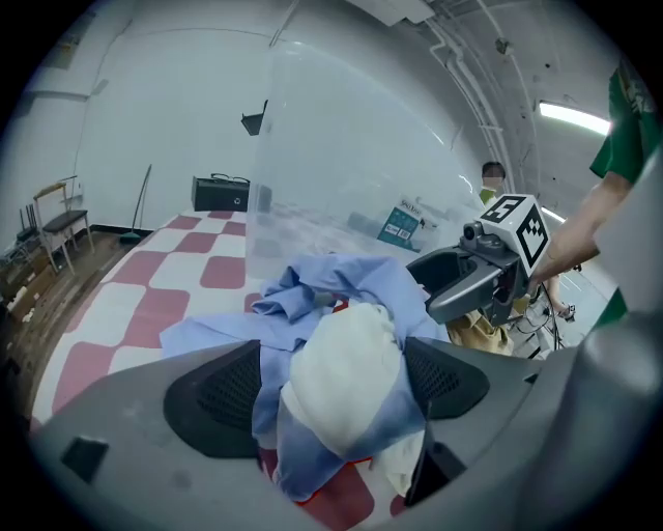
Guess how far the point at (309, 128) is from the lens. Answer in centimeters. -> 13.3 cm
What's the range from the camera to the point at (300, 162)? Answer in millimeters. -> 154 mm
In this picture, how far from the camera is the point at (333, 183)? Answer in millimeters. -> 182 mm
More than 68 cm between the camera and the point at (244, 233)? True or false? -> false
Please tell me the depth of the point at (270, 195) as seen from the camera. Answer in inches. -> 6.6 in
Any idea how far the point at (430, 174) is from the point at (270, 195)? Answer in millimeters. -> 249 mm
